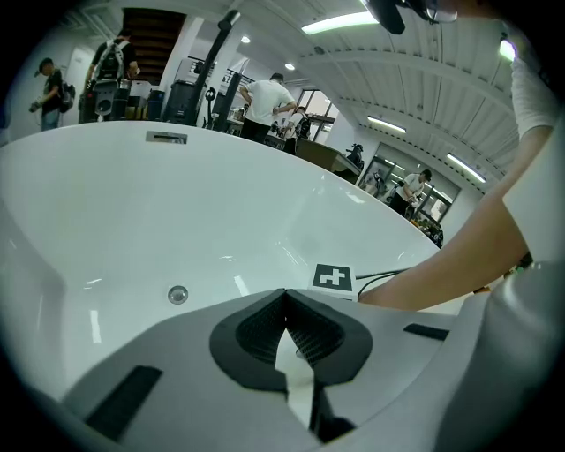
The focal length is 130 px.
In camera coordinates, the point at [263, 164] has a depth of 18.1 in.
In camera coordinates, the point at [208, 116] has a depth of 58.8 in.
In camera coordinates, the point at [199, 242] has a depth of 17.0 in.
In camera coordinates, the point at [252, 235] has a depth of 22.8 in.
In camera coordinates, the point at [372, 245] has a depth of 19.9 in.
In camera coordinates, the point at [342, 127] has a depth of 182.1 in.
